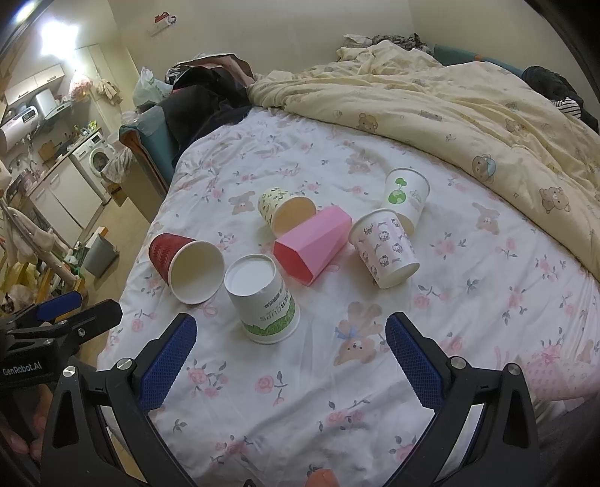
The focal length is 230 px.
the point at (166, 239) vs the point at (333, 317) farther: The point at (166, 239)
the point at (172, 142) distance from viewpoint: 595 millimetres
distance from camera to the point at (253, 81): 1025 millimetres
